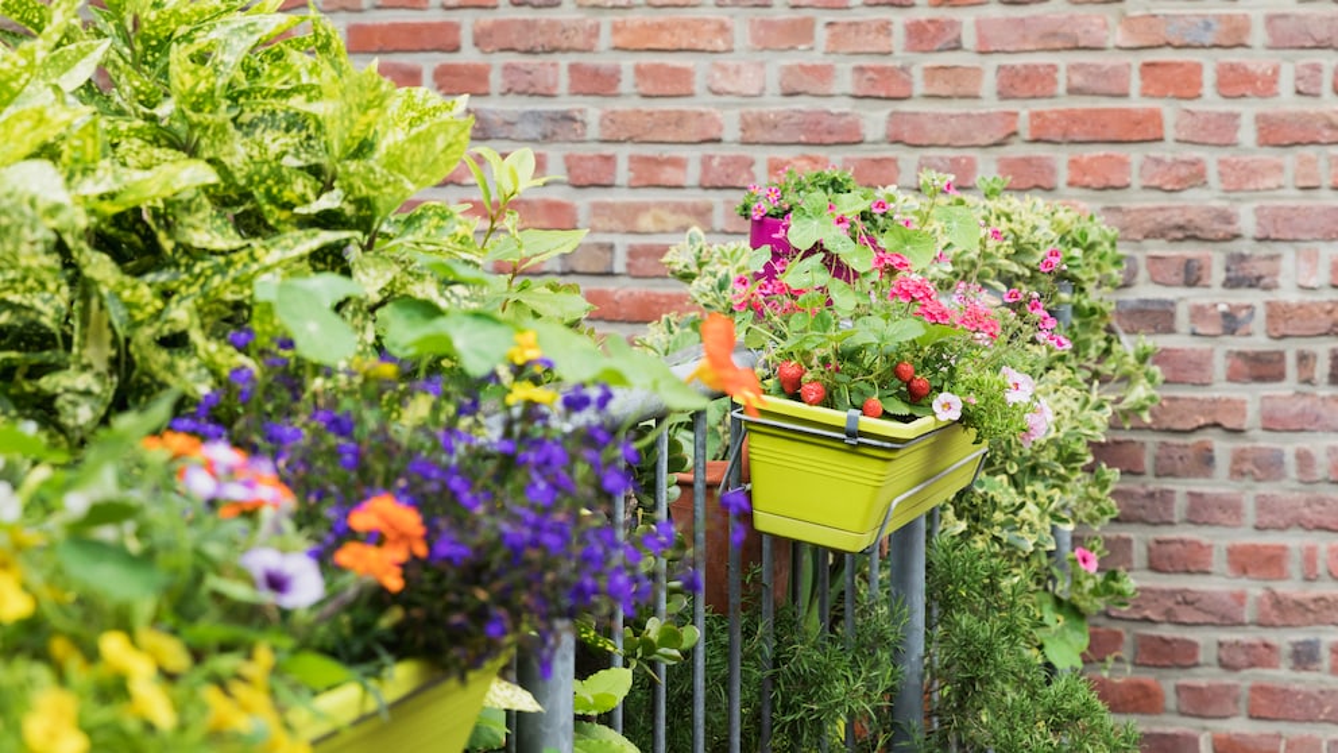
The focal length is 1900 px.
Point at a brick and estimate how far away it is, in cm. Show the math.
Position in the image: (1186, 606)
Endpoints: (1112, 610), (1244, 606)
Apparent size = √((1244 - 1112)² + (610 - 606)²) = 132 px
Physical size ≈ 21.7 cm
Distance from the camera = focal length · physical size / apparent size = 1900 · 21.7 / 132 = 312.3 cm
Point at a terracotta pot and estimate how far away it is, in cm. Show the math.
Position in the image: (723, 544)
Endpoints: (681, 474), (777, 603)
Apparent size = √((777 - 681)² + (603 - 474)²) = 161 px
Physical size ≈ 18.9 cm
Distance from the camera = focal length · physical size / apparent size = 1900 · 18.9 / 161 = 223.0 cm
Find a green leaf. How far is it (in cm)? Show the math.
Position in the image: (109, 570)
Endpoints: (55, 551), (165, 587)
Apparent size = √((165 - 55)² + (587 - 551)²) = 116 px
Physical size ≈ 6.3 cm
Distance from the camera = focal length · physical size / apparent size = 1900 · 6.3 / 116 = 103.2 cm
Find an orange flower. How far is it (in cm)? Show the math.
Position in the image: (724, 365)
Endpoints: (704, 320), (750, 414)
Apparent size = √((750 - 704)² + (414 - 320)²) = 105 px
Physical size ≈ 7.6 cm
Distance from the camera = focal length · physical size / apparent size = 1900 · 7.6 / 105 = 137.5 cm
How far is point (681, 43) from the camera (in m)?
3.10
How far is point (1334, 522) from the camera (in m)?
3.06
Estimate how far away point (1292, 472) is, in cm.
305.5
